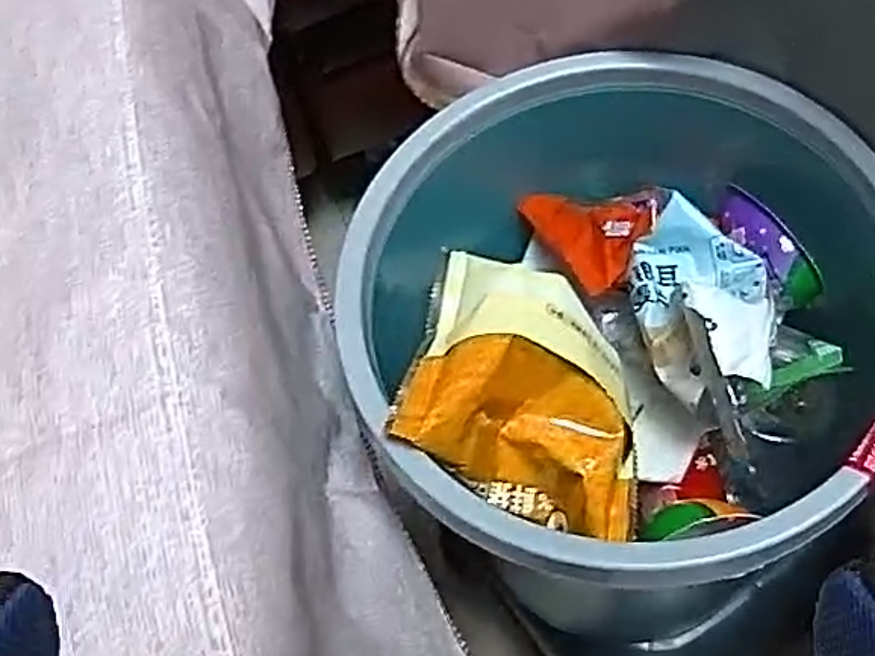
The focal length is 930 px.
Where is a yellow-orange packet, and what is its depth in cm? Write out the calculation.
Position in the image: (513, 390)
Edges: (423, 352), (627, 428)
Size in pixels = √((627 - 423)² + (428 - 352)²) = 218 px
Physical size ≈ 8.3 cm
Depth = focal length × physical size / size in pixels = 930 × 8.3 / 218 = 35.4 cm
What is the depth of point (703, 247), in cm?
37.9
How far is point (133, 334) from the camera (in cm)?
28.7
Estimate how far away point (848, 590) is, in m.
0.10
